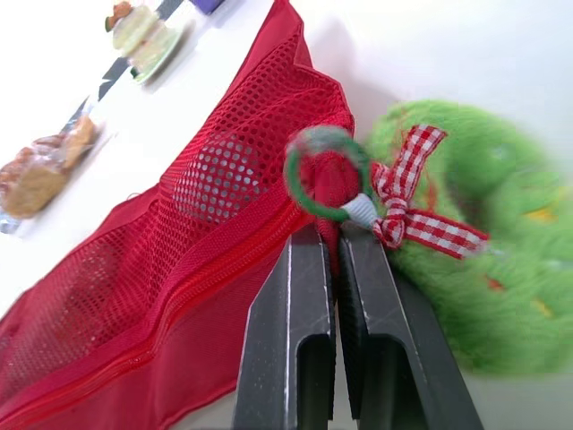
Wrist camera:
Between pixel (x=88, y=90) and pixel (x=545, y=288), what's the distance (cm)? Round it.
About 90 cm, straight-line.

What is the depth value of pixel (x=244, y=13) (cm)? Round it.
I'd say 34 cm.

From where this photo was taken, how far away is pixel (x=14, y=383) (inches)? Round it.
It's about 8 in away.

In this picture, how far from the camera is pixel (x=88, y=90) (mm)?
About 758 mm from the camera.

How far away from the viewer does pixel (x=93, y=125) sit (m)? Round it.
Roughly 0.54 m.

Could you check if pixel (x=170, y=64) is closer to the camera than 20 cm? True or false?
false

